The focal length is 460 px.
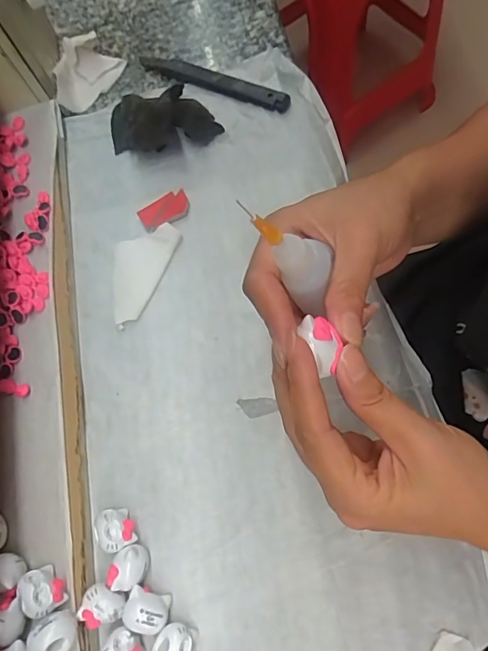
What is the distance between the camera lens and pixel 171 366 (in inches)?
12.51

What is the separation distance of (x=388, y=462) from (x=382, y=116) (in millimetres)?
1265

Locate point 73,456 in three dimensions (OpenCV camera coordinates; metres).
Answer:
(-0.109, 0.085, 0.289)

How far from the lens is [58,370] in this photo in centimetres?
31.3

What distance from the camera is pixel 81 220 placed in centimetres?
37.3

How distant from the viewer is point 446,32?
1.288 m

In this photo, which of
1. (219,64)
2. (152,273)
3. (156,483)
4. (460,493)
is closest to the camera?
(460,493)

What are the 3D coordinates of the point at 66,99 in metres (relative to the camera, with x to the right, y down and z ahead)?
(-0.152, -0.192, 0.405)

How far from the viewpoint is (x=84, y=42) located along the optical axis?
0.422 metres

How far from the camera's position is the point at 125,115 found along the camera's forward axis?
0.369 metres

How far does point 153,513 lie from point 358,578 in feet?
0.423

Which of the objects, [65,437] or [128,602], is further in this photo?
[65,437]

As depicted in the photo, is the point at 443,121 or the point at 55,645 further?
the point at 443,121

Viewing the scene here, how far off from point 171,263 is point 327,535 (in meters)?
0.214

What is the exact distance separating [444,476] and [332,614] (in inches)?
5.01

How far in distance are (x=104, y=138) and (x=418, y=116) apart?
1.213m

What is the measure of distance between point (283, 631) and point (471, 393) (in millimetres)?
197

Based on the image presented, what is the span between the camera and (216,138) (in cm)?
38.4

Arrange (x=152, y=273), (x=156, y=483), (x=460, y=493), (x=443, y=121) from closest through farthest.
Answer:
(x=460, y=493)
(x=156, y=483)
(x=152, y=273)
(x=443, y=121)

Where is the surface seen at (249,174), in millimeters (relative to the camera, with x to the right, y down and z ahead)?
(4, -117, 368)

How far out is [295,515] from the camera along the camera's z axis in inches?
10.55

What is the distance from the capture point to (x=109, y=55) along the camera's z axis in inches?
17.11
